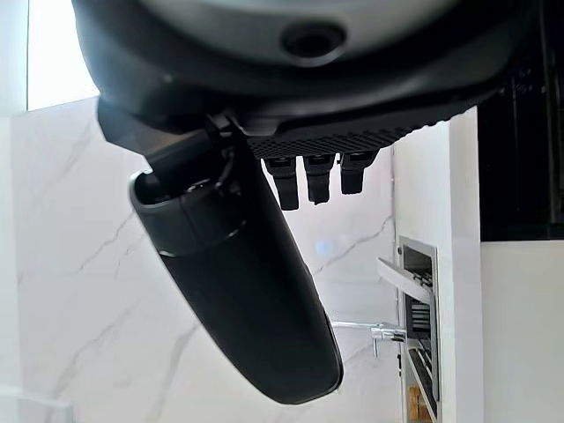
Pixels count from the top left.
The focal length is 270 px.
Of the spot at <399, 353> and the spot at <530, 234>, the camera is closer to the spot at <530, 234>.
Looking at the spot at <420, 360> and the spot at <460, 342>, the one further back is the spot at <420, 360>.
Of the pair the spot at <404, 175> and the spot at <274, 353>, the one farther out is the spot at <404, 175>.
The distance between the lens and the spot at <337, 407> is 91.3 cm.
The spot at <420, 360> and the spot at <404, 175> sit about 47.3 cm from each other.
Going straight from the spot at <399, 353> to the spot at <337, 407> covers 28.7 cm.
